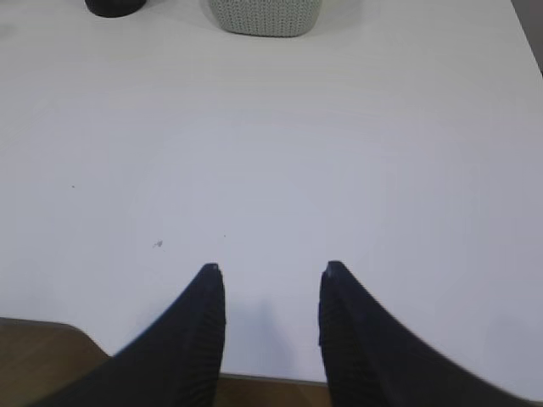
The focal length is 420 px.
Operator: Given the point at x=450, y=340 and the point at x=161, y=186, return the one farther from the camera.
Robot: point at x=161, y=186
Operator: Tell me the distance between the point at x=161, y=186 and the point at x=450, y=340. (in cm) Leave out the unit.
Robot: 27.8
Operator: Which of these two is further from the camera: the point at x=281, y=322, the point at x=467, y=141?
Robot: point at x=467, y=141
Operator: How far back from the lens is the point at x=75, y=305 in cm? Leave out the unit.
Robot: 33.3
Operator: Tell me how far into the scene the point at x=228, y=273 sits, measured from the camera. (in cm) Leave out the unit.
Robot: 34.6
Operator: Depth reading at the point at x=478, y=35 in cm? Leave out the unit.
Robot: 51.3
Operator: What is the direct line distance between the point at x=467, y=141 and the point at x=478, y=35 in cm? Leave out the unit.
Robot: 17.6
